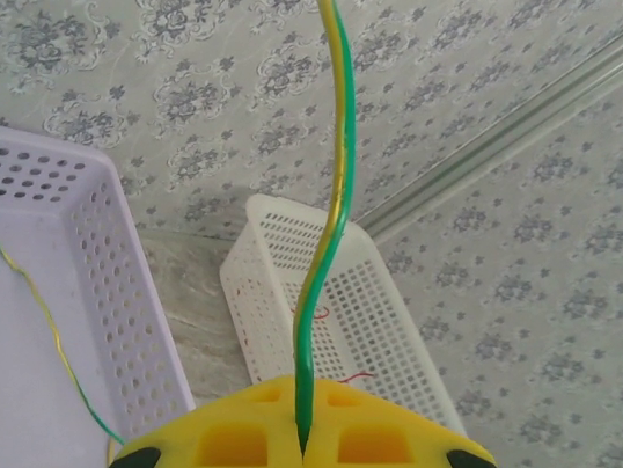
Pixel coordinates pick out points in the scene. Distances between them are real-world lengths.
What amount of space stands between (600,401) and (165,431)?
2.128 ft

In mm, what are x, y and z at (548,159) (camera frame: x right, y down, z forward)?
(325, -103, 630)

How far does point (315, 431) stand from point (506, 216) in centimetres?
64.9

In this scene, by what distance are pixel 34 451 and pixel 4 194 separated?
198mm

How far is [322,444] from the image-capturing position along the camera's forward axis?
0.214 feet

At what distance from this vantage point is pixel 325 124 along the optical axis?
1.586 feet

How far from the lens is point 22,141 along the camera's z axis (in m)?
0.326

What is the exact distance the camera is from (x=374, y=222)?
0.741 metres

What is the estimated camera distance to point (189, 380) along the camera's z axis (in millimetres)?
425

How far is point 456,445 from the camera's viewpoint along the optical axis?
0.213 ft

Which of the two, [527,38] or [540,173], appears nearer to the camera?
[527,38]

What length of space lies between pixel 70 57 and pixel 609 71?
2.022 feet

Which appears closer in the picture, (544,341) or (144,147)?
(144,147)

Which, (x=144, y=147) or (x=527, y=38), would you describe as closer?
(x=144, y=147)

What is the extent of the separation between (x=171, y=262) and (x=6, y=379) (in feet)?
0.686

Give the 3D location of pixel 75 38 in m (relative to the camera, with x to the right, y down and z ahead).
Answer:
(-0.155, -0.128, 0.291)

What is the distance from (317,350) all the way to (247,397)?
529 mm

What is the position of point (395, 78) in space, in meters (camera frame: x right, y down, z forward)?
(0.085, -0.159, 0.464)

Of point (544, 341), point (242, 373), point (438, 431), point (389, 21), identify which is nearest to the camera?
point (438, 431)

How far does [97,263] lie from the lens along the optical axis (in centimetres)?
37.6

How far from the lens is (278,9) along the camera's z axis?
0.336 meters

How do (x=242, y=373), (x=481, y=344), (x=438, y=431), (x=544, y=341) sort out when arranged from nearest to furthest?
(x=438, y=431)
(x=242, y=373)
(x=544, y=341)
(x=481, y=344)

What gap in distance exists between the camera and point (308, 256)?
2.083ft
